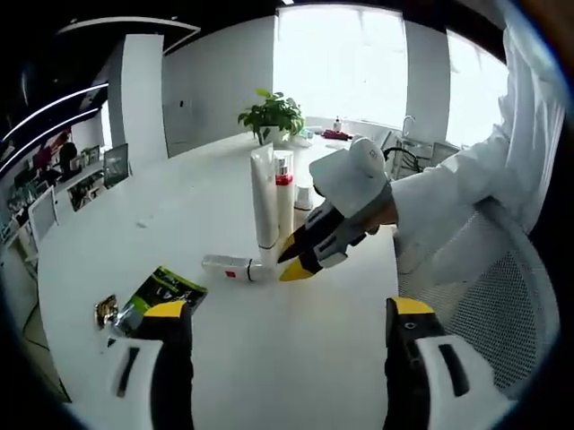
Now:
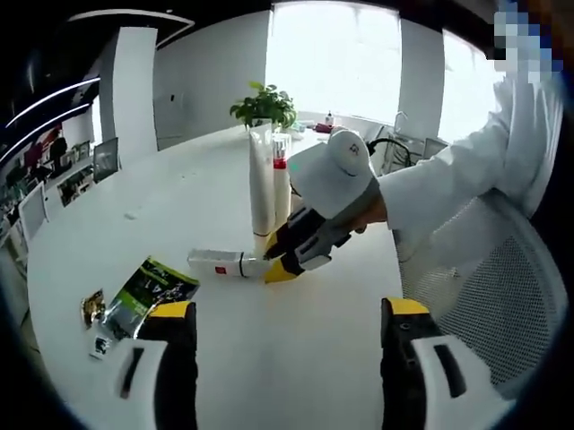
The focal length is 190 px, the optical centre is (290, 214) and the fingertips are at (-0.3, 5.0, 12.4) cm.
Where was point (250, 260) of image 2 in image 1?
[257, 266]
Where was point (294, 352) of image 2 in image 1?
[298, 352]
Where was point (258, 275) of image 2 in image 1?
[266, 279]
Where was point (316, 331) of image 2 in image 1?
[320, 332]
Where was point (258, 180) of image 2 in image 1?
[261, 196]
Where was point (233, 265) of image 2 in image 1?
[242, 270]
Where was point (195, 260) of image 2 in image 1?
[209, 264]
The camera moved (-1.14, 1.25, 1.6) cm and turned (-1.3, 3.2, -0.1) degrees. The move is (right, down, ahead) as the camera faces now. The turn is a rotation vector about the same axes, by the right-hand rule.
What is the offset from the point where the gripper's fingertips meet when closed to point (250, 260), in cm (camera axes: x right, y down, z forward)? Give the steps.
Same point in image 1: (257, 266)
Lens distortion: small
Without the rotation = (257, 266) rotated by (1.3, -3.2, 0.1) degrees = (246, 262)
Shift in x = 246 − 250 = -4 px, too small to triangulate
Estimated depth ≈ 24.4 cm
Right of the camera ≈ -5.3 cm
Down from the camera ≈ 6.2 cm
From the fingertips = (right, down, depth) − fingertips = (-5.3, 6.2, 24.4) − (-0.3, 5.0, 12.4) = (-5.0, 1.2, 12.0) cm
Between the fingers? no
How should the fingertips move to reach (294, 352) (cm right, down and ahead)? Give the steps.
Same point in image 1: (298, 352)
Lens distortion: too large to triangulate
Estimated depth ≈ 16.7 cm
Right of the camera ≈ 0.5 cm
Down from the camera ≈ 15.0 cm
From the fingertips = (right, down, depth) − fingertips = (0.5, 15.0, 16.7) − (-0.3, 5.0, 12.4) = (0.8, 10.0, 4.3) cm
Between the fingers? no
